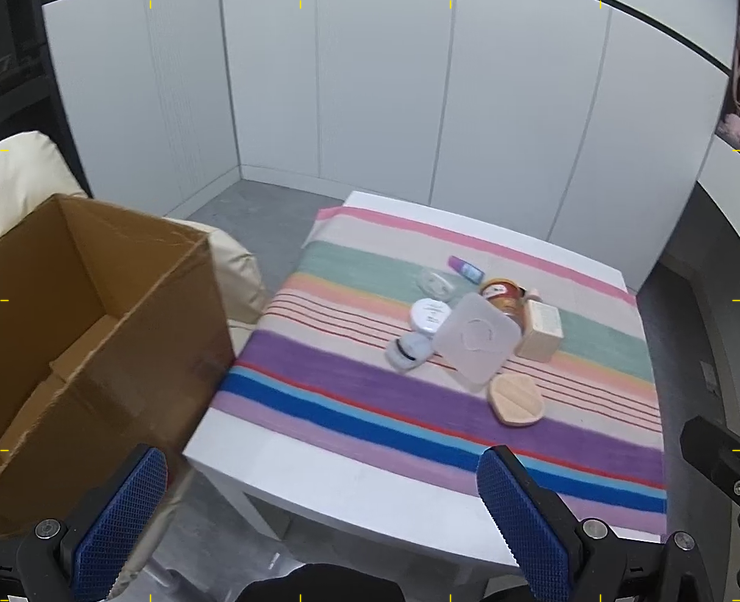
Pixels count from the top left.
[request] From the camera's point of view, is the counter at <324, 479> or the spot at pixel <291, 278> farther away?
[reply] the spot at pixel <291, 278>
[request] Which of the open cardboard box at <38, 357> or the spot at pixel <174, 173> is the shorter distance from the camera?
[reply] the open cardboard box at <38, 357>
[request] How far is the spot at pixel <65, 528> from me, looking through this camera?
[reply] roughly 1.9 inches
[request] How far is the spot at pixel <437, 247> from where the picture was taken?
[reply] roughly 22.7 inches
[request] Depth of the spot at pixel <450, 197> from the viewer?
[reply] roughly 53.0 inches
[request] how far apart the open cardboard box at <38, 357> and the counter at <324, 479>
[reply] roughly 16.5 inches
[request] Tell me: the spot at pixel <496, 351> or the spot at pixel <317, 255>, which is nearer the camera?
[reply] the spot at pixel <496, 351>
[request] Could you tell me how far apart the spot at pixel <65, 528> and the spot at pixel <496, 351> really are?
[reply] roughly 15.3 inches
